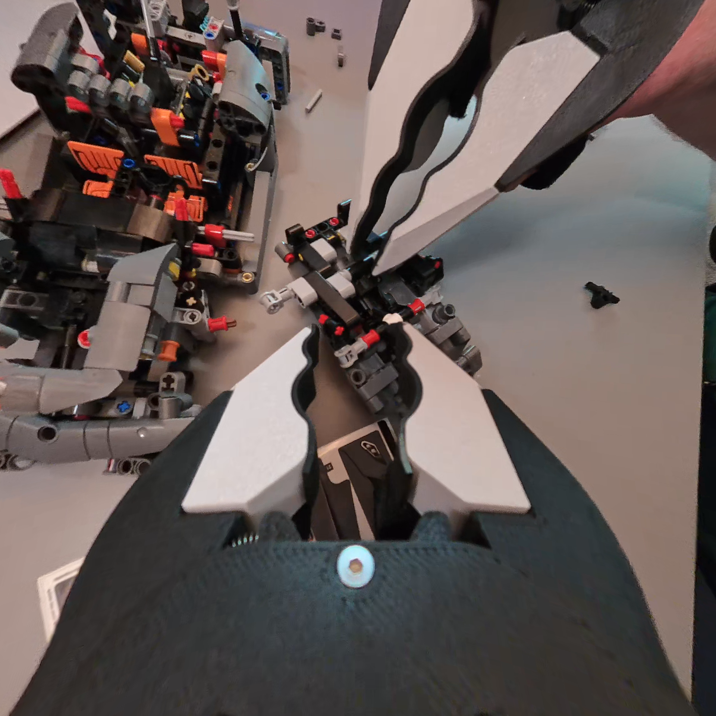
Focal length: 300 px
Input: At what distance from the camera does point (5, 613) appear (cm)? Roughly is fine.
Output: 12cm.
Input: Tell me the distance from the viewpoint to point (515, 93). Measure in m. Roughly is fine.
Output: 0.10m.
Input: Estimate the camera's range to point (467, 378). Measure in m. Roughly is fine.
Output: 0.10m.
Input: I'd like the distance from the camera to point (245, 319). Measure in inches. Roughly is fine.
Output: 7in.
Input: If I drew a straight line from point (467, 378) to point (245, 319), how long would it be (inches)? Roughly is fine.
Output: 5in.
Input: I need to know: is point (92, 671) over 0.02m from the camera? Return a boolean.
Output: True
